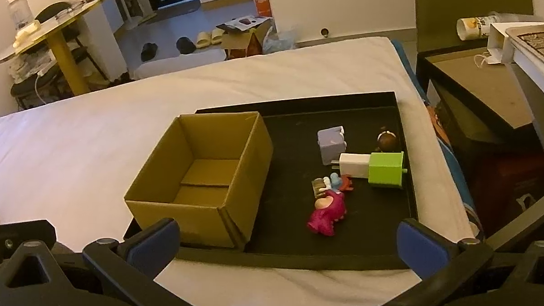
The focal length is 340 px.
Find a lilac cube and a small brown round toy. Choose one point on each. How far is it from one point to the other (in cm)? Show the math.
Lilac cube: pixel (333, 145), depth ≈ 49.3 cm
Small brown round toy: pixel (387, 139), depth ≈ 49.5 cm
Gap in the image plane ≈ 8.3 cm
Depth gap = 49.5 - 49.3 = 0.2 cm
Total distance = √(gap in the image plane² + depth gap²) = √(8.3² + 0.2²) = 8.3 cm
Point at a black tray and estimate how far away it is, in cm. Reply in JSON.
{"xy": [368, 255], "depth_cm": 35.2}
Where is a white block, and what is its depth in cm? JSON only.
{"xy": [355, 165], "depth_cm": 46.9}
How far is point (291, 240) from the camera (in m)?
0.422
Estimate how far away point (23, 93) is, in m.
1.383
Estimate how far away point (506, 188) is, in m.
0.629
